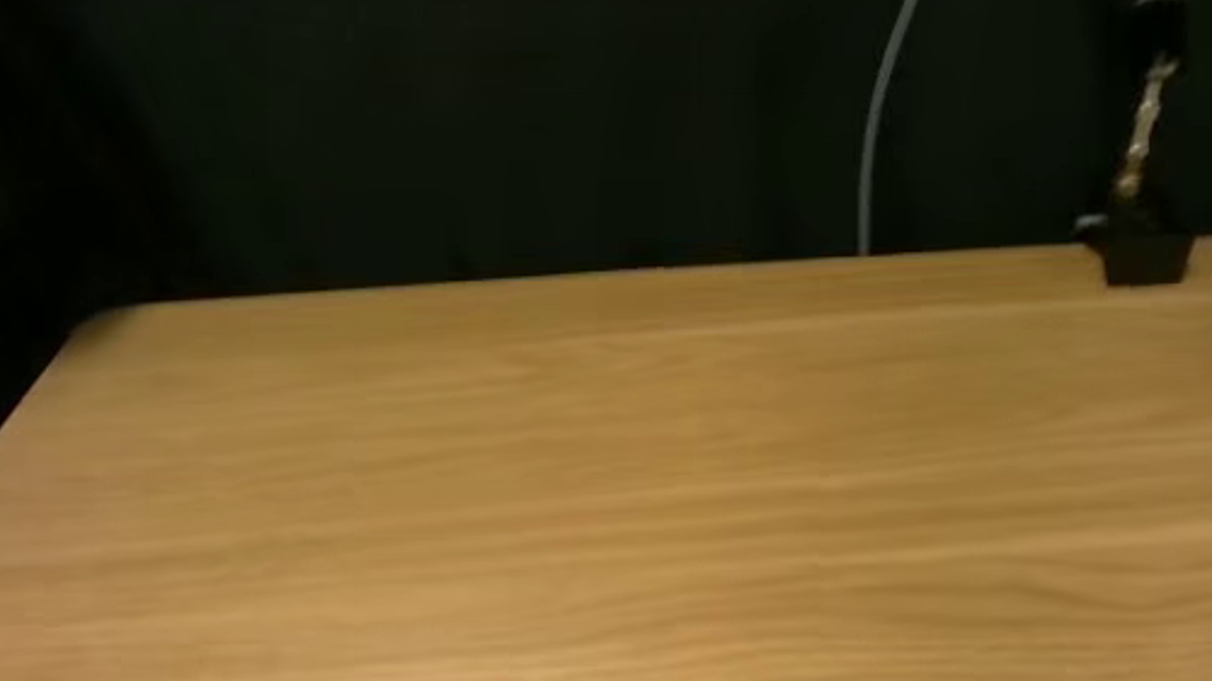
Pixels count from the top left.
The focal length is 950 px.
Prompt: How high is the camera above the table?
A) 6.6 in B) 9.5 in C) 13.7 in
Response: C

